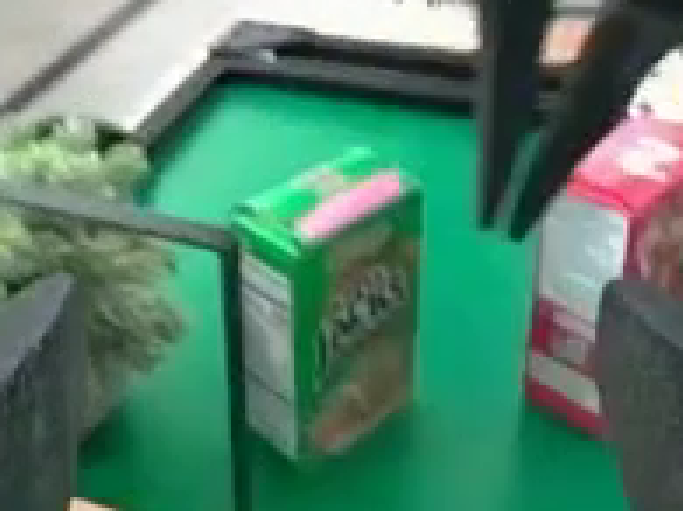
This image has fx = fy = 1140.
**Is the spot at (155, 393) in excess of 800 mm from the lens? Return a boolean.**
false

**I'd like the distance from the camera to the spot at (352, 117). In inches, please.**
roughly 29.9 in

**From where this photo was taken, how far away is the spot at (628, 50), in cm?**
roughly 24.2 cm

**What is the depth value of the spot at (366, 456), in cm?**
roughly 50.8 cm

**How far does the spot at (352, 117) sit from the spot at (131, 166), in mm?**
roughly 292 mm

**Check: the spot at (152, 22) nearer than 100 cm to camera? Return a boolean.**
false

